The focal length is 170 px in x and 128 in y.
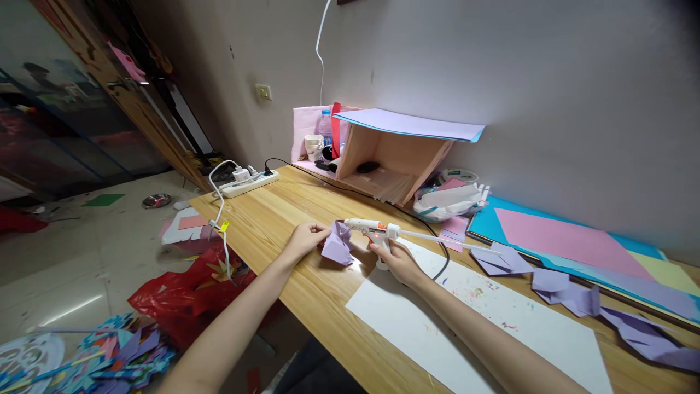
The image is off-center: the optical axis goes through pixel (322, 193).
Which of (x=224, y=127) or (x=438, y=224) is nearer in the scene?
(x=438, y=224)

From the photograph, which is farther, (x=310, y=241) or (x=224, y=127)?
(x=224, y=127)

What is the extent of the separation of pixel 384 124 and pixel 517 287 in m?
0.476

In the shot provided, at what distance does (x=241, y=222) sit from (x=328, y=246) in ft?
0.793

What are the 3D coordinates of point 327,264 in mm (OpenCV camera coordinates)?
(10, 180, 331)

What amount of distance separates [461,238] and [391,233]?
0.747 feet

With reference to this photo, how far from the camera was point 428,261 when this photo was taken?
34.7cm

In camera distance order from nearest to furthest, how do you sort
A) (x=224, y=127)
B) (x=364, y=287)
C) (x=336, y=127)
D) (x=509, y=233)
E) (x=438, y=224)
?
(x=364, y=287)
(x=438, y=224)
(x=336, y=127)
(x=509, y=233)
(x=224, y=127)

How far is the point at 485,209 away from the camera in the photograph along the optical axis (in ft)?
1.474

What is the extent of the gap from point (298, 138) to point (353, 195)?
0.333m

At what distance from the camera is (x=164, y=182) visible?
5.604 ft

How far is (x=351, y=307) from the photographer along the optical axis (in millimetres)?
277

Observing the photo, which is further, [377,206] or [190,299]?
[190,299]

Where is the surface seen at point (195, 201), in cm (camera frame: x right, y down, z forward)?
(-36.0, 2.8, 49.0)

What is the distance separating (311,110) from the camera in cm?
56.5

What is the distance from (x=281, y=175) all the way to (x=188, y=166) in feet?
3.373

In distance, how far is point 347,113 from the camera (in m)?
0.427

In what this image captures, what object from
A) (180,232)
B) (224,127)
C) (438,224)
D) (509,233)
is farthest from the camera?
(224,127)

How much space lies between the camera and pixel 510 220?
675 millimetres

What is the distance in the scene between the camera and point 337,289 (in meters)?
0.301

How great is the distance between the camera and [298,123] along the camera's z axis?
559mm

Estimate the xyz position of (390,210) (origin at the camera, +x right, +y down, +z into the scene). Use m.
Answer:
(0.188, 0.062, 0.472)

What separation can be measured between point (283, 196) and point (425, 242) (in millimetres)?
390
